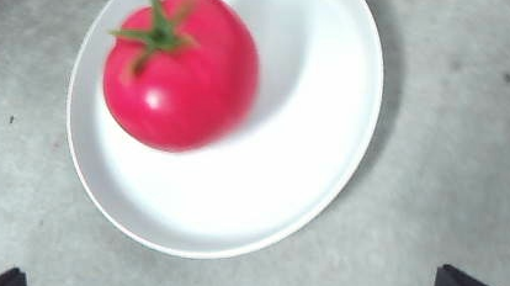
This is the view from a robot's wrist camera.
**Question:** narrower than 4 cm, the tomato at <180, 75>? Write 1 for yes and 0 for no.
**Answer:** 0

**Question:** Along the viewing direction, how far away is the white plate at <224, 199> in cm?
**Answer:** 30.5

**Question:** What's the distance from my viewpoint to the tomato at <180, 75> in cm?
**Answer:** 25.2

